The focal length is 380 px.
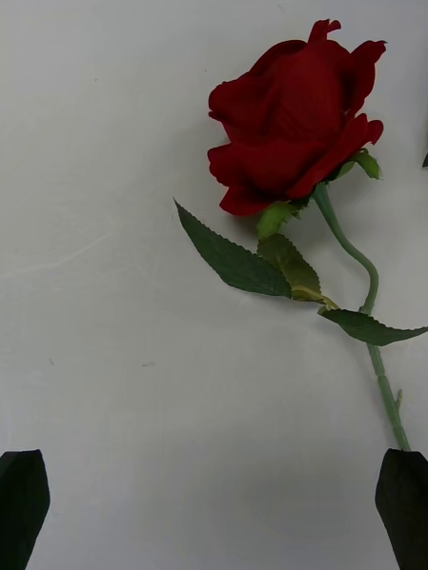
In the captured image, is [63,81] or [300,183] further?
[63,81]

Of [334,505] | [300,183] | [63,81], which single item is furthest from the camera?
[334,505]

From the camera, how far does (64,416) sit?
0.212m

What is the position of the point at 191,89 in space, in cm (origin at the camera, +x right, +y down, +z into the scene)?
(-1.3, -11.1, 20.9)

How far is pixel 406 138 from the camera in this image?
21.9 cm

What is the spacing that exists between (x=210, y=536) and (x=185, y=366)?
0.103 m

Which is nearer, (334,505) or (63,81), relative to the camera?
(63,81)

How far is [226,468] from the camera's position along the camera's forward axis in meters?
0.221

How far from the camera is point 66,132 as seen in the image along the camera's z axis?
205 millimetres

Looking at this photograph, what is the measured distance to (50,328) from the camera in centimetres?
20.9

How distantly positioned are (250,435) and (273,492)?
38mm

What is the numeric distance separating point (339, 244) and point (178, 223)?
0.095 m

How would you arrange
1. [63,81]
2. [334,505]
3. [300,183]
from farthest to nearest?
[334,505]
[63,81]
[300,183]

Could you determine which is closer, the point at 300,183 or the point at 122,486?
the point at 300,183

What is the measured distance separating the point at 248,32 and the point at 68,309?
18.9cm

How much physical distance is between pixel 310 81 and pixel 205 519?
0.772 feet

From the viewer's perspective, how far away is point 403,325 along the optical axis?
225 millimetres

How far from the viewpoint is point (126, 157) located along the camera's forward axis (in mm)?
208

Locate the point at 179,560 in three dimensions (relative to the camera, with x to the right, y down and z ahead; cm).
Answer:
(-2.0, 16.2, 22.1)

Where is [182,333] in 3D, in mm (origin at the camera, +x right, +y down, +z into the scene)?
(-18, 28, 215)

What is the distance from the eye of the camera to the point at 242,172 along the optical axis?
0.559 feet

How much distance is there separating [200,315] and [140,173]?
87 mm

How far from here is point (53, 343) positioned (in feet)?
0.688
